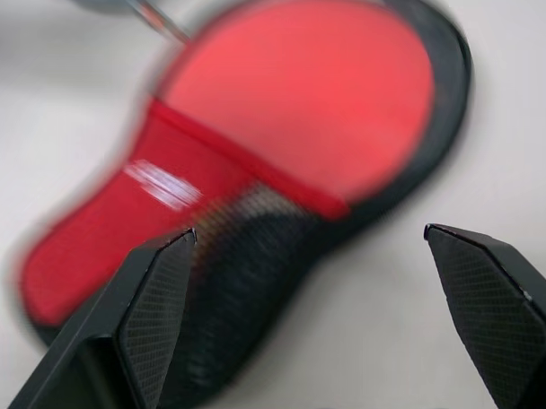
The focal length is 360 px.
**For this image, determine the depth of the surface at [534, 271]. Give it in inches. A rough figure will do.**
About 3 in

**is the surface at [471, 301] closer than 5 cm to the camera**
No

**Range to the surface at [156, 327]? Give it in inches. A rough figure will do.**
About 3 in

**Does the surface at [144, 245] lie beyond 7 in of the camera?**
No

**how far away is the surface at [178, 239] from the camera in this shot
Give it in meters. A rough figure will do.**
About 0.09 m

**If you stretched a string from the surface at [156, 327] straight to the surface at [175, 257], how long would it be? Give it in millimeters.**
About 18 mm

